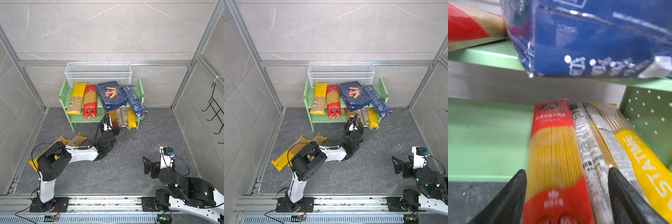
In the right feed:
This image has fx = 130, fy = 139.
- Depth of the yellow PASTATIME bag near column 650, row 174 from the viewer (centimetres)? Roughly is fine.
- approximately 16 cm
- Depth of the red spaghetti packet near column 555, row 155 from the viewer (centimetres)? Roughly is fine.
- approximately 18 cm
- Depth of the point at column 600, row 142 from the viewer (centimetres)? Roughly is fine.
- approximately 20 cm
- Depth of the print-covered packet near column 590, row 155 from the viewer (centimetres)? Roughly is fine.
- approximately 19 cm
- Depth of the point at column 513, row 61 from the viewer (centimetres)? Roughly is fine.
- approximately 11 cm
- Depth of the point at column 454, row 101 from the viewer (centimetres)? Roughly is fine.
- approximately 31 cm
